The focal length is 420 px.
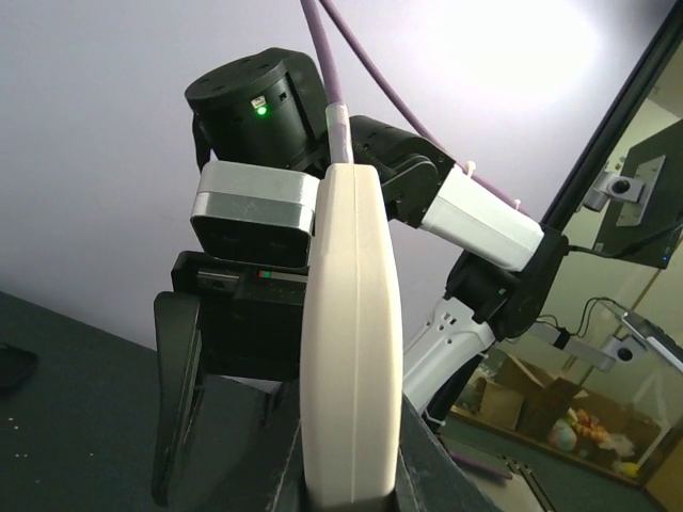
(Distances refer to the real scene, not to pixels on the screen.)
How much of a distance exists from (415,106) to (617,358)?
0.577 metres

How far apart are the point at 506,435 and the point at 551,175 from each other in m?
2.932

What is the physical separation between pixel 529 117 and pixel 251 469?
0.733 metres

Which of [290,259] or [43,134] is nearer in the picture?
[290,259]

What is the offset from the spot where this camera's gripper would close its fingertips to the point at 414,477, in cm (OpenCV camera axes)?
(1.0, 0.1, -3.1)

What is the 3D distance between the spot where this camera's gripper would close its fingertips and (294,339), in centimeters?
12.6

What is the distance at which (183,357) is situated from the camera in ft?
0.562

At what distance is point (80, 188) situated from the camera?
644 mm

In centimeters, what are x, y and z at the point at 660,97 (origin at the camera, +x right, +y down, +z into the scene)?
(164.7, -83.9, 215.0)

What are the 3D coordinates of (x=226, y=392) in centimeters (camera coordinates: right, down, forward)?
(-18.7, 21.4, 67.1)

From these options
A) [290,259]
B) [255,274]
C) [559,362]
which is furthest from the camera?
[559,362]

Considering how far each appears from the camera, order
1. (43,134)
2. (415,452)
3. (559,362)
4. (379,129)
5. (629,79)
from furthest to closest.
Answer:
1. (559,362)
2. (629,79)
3. (43,134)
4. (379,129)
5. (415,452)

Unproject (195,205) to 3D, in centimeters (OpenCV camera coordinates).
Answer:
(-4.9, -1.8, 14.0)

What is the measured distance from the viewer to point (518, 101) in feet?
2.170

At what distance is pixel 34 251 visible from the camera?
663 millimetres

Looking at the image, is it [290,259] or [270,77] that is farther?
[270,77]

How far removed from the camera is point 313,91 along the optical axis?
235mm

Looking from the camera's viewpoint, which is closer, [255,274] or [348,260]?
[348,260]

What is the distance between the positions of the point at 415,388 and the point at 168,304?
33.9 cm

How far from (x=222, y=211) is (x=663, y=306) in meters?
3.460

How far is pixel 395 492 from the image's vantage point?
0.216ft

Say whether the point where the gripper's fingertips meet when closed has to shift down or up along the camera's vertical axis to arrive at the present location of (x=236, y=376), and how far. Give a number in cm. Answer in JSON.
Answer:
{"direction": "down", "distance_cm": 3.0}

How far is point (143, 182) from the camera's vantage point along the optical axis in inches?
25.58

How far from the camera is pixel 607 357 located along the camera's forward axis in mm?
752

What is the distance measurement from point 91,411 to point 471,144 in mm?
660

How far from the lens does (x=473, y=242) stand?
1.236 feet

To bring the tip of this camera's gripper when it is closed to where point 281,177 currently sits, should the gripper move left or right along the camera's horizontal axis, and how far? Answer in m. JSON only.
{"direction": "left", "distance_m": 0.022}
